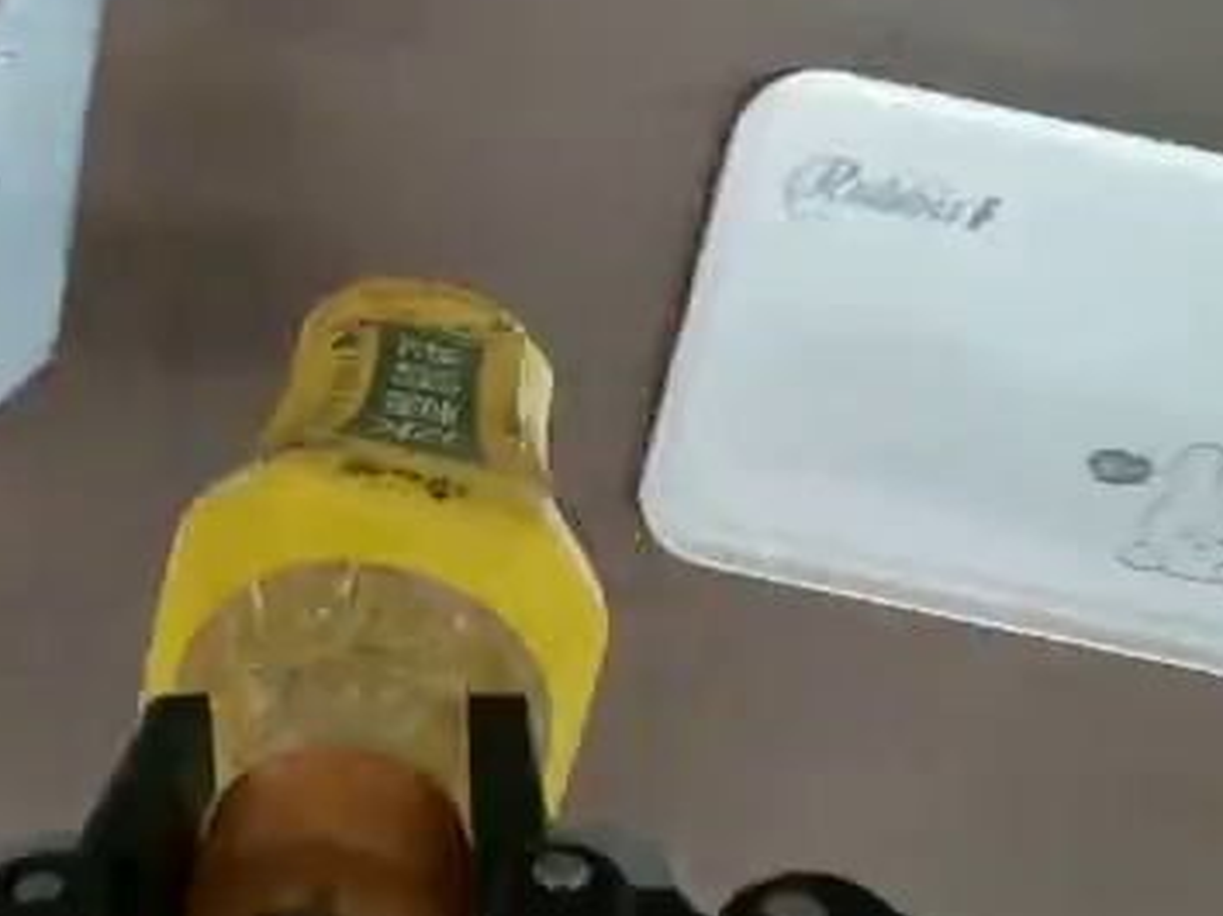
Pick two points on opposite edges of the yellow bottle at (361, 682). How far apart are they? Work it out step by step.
Actual size ≈ 5.8 cm
Edge pixels: (158, 628), (579, 741)
Size in the image = √((579 − 158)² + (741 − 628)²) = 436 px
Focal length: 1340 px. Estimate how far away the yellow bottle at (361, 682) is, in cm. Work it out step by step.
Distance = focal length × actual size ÷ size in the image = 1340 × 5.8 ÷ 436 = 17.8 cm
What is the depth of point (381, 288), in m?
0.331
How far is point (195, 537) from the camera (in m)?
0.183
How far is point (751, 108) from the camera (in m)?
0.551
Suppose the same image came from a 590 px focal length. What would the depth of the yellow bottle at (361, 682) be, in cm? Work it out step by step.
Distance = focal length × actual size ÷ size in the image = 590 × 5.8 ÷ 436 = 7.8 cm
